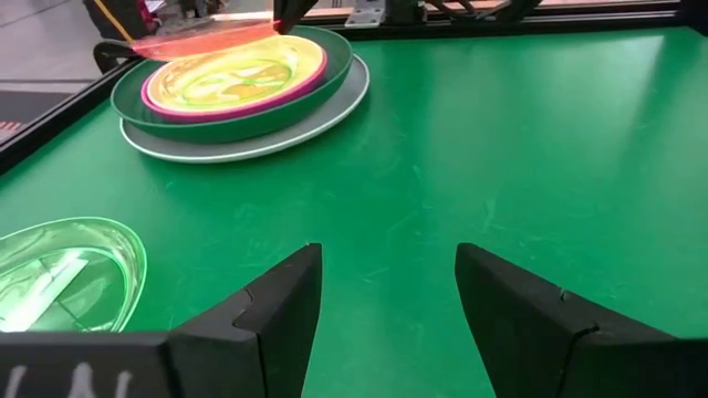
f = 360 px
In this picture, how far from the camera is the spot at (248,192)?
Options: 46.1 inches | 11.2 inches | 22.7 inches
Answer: 11.2 inches
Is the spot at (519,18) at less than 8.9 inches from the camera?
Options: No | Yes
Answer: No
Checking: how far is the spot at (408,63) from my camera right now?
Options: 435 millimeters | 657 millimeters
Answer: 435 millimeters
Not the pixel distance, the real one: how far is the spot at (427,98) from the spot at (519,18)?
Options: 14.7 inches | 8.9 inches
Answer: 8.9 inches
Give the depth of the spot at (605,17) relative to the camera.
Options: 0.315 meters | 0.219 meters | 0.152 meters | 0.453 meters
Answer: 0.453 meters
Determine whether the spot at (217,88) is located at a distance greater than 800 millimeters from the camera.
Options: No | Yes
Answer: No
